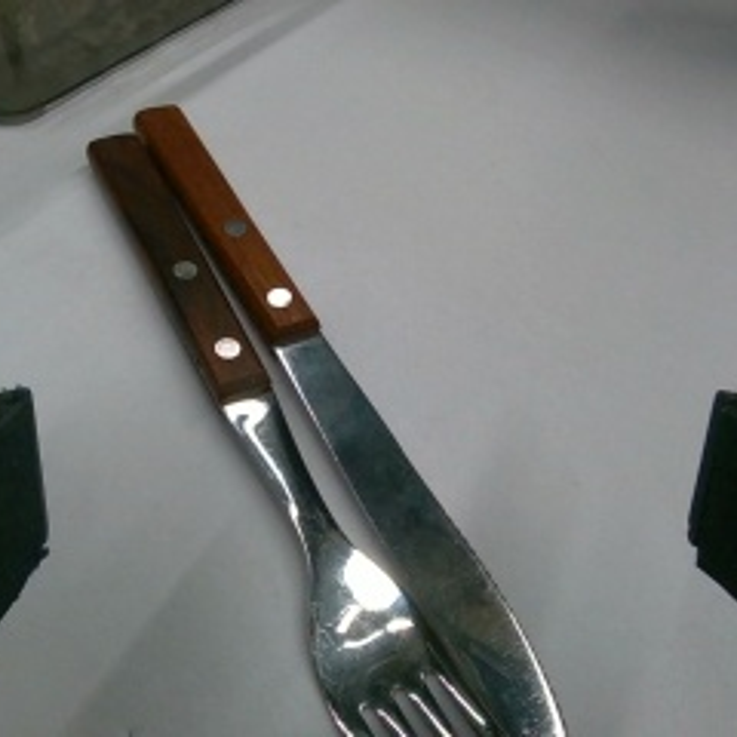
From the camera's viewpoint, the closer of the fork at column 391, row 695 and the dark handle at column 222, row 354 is the fork.
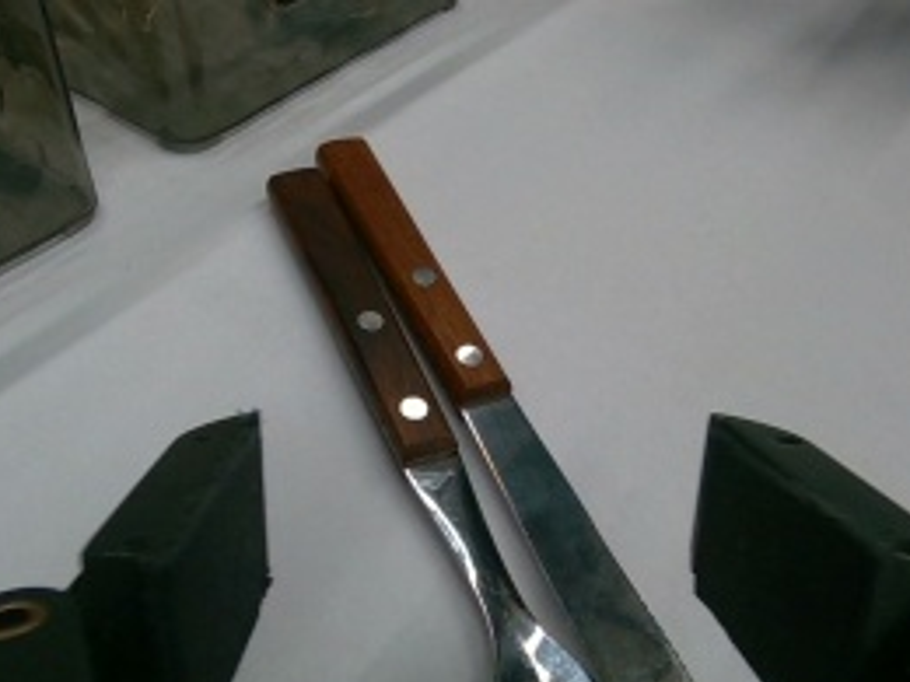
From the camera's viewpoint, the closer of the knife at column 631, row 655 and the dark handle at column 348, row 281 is the knife.
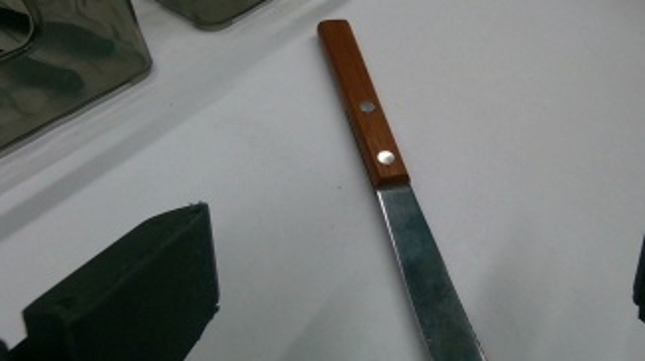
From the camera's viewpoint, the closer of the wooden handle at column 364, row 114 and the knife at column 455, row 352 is the knife.
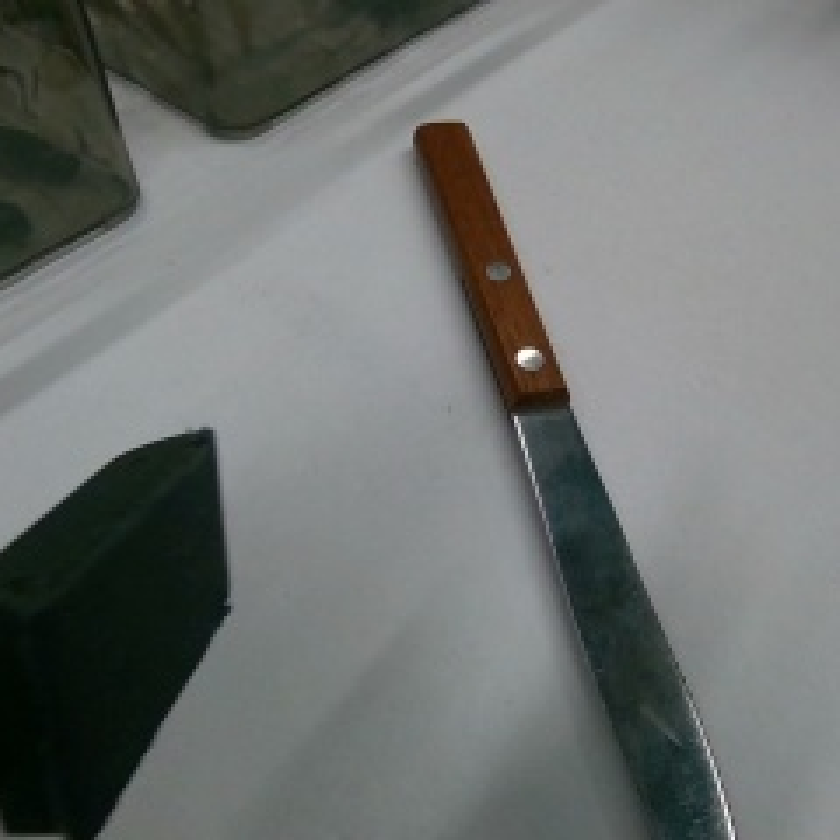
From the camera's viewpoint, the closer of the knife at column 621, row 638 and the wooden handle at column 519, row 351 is the knife.
